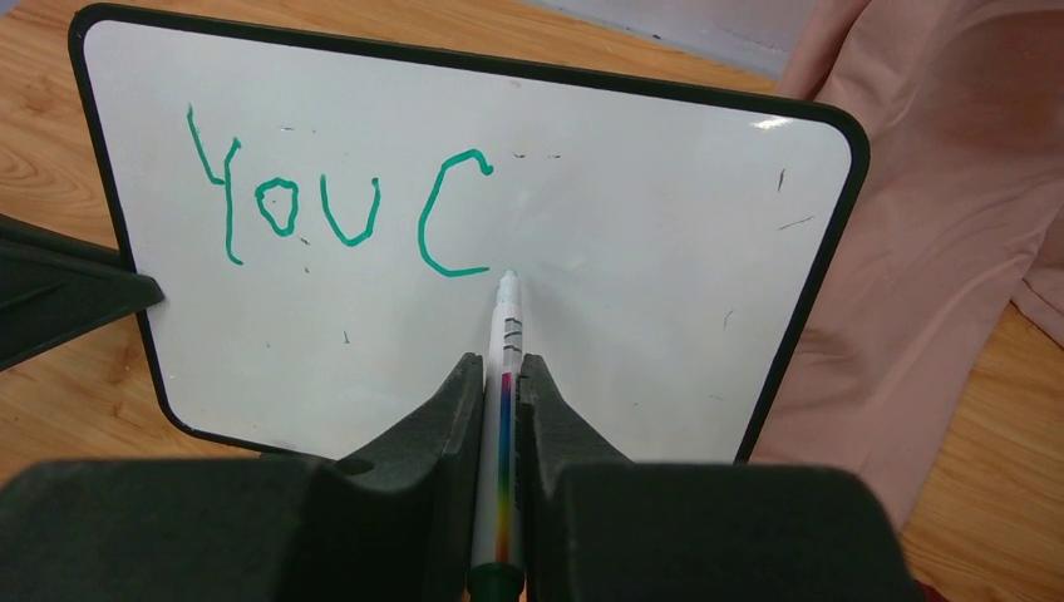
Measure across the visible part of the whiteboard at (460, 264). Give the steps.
Physical size ≈ 29.8 cm
Edge pixels: (113, 217), (807, 312)
Apparent size = √((807 − 113)² + (312 − 217)²) = 700 px
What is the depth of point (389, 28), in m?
0.476
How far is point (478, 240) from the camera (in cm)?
21.5
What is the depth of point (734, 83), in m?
0.451
